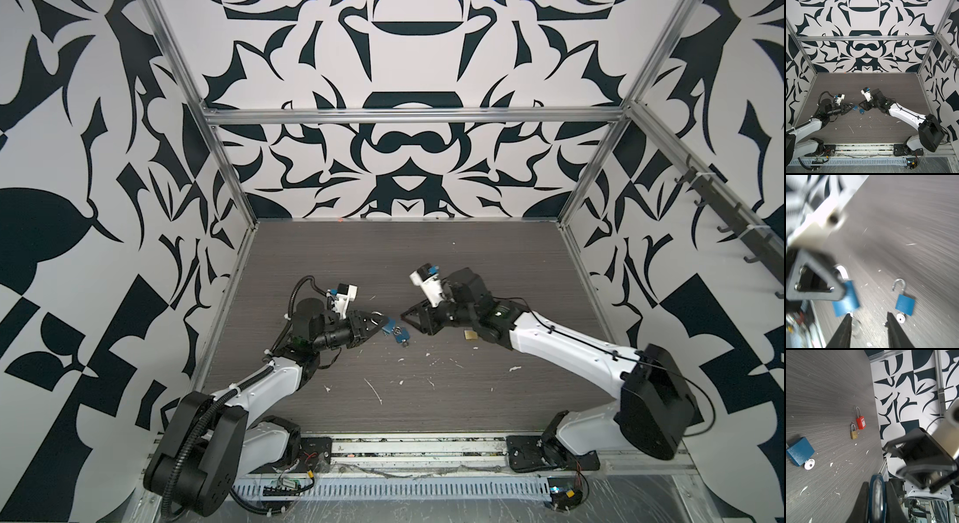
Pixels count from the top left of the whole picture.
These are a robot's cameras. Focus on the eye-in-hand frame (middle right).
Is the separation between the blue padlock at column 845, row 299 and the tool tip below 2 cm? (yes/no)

no

